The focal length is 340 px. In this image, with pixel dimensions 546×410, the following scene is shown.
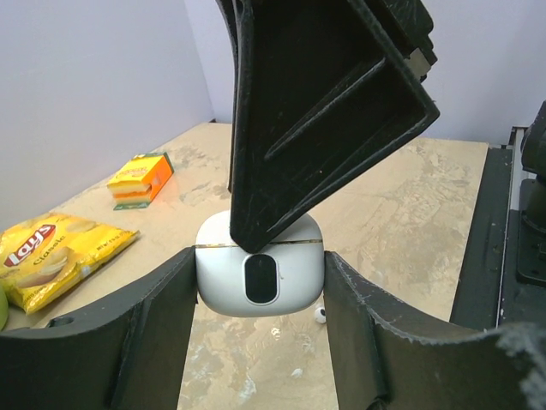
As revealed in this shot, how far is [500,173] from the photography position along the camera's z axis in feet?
1.646

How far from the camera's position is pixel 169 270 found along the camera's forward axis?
0.378 ft

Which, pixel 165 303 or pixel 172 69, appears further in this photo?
pixel 172 69

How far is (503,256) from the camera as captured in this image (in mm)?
370

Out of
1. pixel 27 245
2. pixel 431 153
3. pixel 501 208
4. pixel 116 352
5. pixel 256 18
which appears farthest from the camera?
pixel 431 153

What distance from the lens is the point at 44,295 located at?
0.407 meters

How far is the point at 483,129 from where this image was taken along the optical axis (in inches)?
24.55

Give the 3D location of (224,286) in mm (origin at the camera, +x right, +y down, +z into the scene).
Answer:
(-19, 32, 130)

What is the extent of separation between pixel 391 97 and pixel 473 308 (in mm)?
305

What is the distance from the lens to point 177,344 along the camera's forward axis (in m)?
0.114

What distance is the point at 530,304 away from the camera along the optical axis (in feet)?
1.019

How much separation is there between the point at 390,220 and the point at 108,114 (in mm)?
620

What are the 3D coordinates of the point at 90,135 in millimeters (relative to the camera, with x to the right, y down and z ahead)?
(-380, -145, 699)

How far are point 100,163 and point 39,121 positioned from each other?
140 mm

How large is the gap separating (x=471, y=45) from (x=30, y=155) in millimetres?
808

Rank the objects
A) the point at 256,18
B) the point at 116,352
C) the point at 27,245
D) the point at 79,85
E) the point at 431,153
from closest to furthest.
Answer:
the point at 116,352
the point at 256,18
the point at 27,245
the point at 431,153
the point at 79,85

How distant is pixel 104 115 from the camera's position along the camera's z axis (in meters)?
0.716

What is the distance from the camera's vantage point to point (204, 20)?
826 millimetres

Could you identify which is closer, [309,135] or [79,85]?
[309,135]

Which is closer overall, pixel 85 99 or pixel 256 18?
pixel 256 18

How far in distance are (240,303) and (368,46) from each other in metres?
0.099

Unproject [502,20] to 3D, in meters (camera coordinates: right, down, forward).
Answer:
(0.367, -0.295, 0.523)

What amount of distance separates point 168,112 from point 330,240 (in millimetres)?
604
